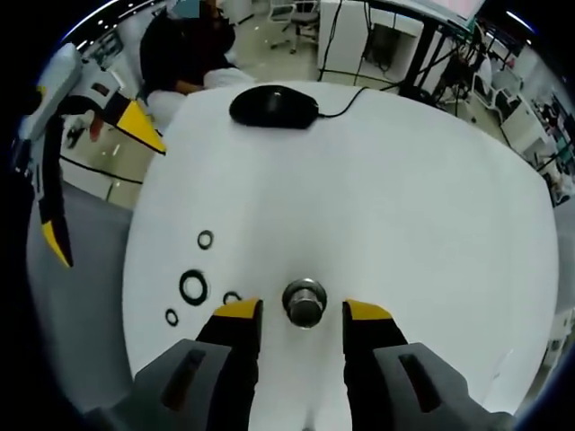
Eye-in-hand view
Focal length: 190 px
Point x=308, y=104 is 0.020 m above the table.
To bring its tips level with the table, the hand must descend 0.031 m.
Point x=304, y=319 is 0.068 m above the table.
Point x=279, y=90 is 0.032 m above the table.
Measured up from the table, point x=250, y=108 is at 0.022 m.
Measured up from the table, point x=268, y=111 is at 0.021 m.
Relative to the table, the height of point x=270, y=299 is 0.000 m.
